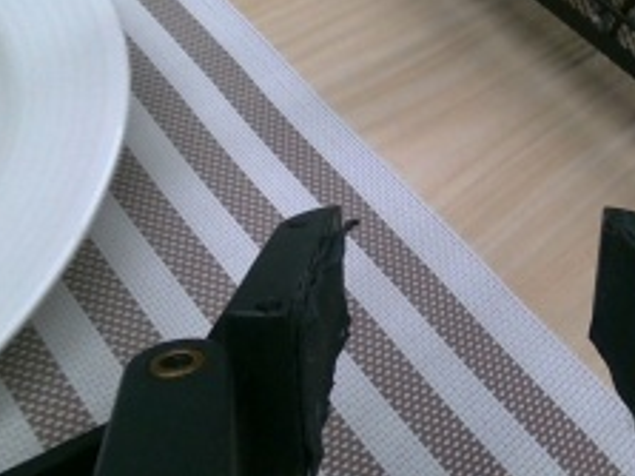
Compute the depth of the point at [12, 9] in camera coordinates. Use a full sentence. From where the picture was taken, the point at [12, 9] is about 18.4 centimeters away.
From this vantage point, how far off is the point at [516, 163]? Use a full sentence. Relative to the camera, the point at [516, 163] sits at a depth of 19.5 centimeters.
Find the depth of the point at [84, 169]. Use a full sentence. The point at [84, 169] appears at a camera distance of 15.0 centimeters.
